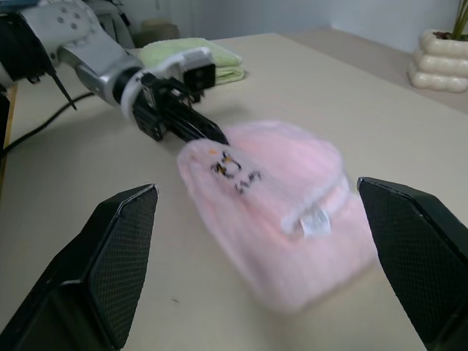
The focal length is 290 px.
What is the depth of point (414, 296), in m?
0.071
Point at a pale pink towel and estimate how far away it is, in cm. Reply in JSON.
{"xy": [272, 195], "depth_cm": 23.9}
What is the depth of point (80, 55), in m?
0.294
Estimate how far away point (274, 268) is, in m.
0.213
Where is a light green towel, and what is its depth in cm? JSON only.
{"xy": [229, 72], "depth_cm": 49.4}
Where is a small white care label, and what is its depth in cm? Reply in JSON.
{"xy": [316, 224], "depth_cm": 23.5}
